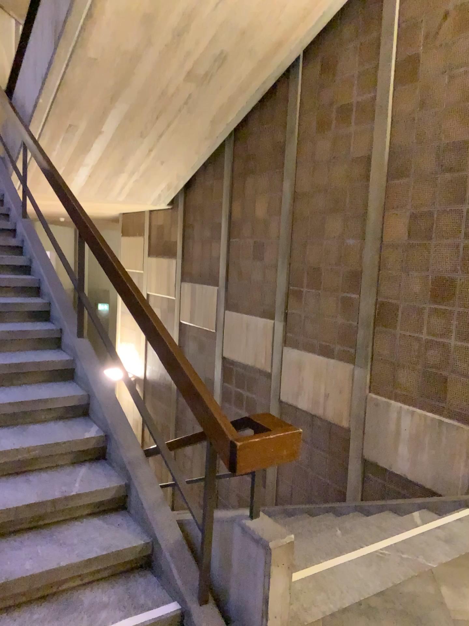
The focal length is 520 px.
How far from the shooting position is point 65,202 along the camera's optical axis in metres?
3.60

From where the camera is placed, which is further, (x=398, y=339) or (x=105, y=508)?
(x=398, y=339)

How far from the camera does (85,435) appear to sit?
9.50 ft

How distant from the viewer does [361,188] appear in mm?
4672

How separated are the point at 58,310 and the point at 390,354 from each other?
2725 millimetres

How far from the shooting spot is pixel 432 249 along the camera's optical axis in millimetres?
4059

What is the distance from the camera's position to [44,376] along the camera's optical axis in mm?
3465

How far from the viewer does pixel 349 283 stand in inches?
190

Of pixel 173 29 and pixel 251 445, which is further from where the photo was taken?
pixel 173 29

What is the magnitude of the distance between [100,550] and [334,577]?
1220 mm

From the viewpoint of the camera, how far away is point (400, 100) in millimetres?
4285

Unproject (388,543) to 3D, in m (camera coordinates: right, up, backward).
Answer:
(0.90, -1.38, -3.02)

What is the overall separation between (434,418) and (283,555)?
2325 millimetres

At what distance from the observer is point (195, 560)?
7.36 feet

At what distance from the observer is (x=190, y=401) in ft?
7.11

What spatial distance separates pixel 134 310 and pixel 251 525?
1.20m

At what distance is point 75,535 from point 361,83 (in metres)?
4.21

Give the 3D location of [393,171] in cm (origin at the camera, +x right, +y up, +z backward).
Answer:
(134, 113, -436)

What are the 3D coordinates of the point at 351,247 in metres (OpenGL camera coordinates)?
(1.09, 0.55, -4.79)

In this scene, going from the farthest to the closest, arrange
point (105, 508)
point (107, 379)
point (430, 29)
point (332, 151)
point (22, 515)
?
1. point (332, 151)
2. point (430, 29)
3. point (107, 379)
4. point (105, 508)
5. point (22, 515)

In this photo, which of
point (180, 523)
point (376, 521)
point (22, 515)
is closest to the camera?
point (180, 523)

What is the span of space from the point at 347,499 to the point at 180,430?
2.47 meters

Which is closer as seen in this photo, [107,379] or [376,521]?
[107,379]
